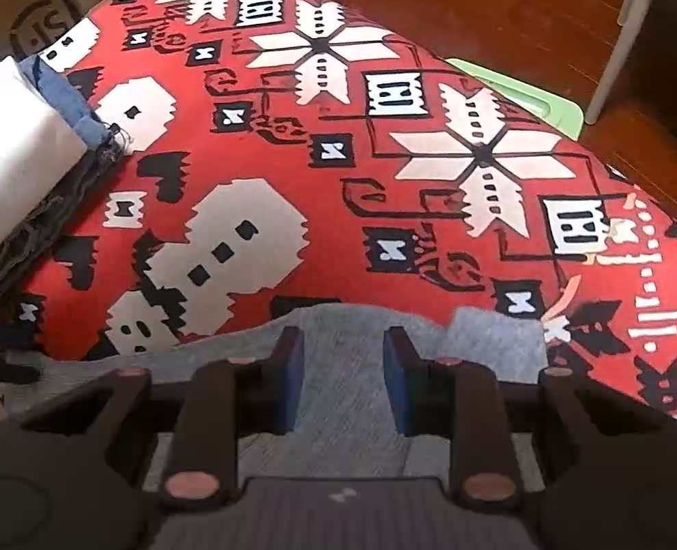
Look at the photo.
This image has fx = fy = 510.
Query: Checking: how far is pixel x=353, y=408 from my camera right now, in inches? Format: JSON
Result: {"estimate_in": 8.9}
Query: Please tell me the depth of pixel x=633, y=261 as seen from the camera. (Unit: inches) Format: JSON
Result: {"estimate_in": 9.2}
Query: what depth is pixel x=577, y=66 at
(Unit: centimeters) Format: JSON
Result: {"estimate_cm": 91.6}
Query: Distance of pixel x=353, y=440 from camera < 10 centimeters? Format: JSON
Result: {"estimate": false}
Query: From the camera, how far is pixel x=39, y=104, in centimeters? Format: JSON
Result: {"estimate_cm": 22.8}
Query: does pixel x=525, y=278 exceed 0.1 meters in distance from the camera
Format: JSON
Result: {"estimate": true}
